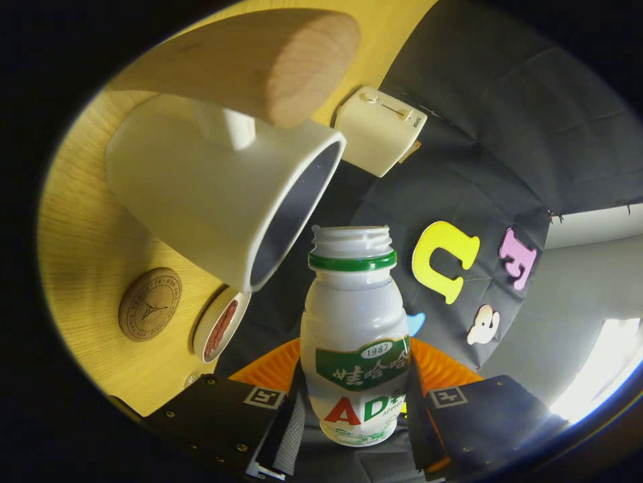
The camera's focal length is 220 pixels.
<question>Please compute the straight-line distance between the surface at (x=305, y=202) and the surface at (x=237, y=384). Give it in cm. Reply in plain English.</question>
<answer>roughly 11.1cm</answer>
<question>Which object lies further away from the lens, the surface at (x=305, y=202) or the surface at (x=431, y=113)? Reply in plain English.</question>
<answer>My answer is the surface at (x=431, y=113).</answer>
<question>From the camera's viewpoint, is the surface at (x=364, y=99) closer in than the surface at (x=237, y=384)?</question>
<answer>No</answer>
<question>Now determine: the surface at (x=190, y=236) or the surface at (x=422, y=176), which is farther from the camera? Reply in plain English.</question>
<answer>The surface at (x=422, y=176) is more distant.</answer>
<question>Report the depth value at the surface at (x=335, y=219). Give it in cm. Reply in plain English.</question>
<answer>Roughly 78.8cm.</answer>
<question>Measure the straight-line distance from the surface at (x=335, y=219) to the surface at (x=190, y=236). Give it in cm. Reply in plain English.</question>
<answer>~74.6cm</answer>
